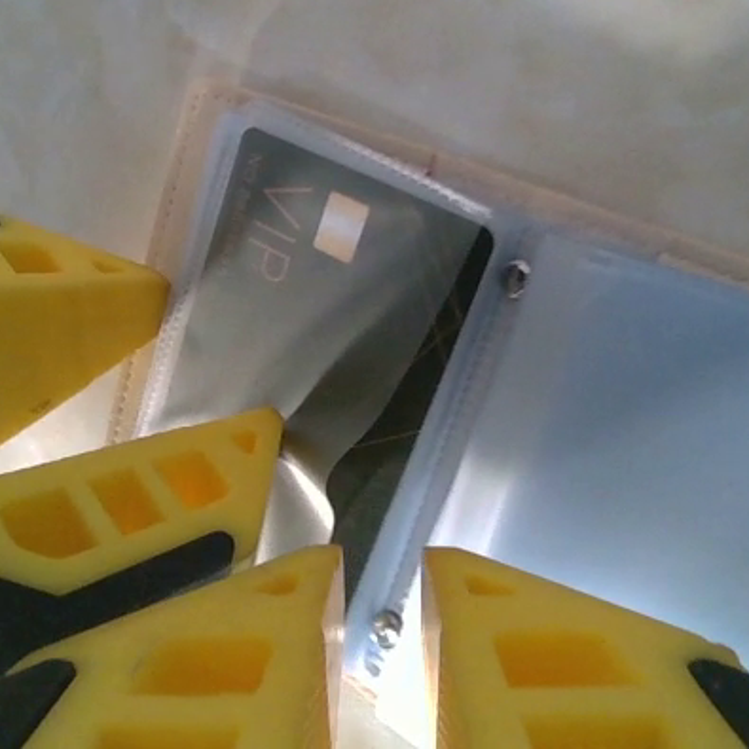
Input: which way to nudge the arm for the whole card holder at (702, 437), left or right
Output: right
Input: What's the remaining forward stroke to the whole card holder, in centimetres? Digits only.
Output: 2.2
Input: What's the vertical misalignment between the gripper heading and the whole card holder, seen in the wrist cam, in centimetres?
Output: up: 0.6
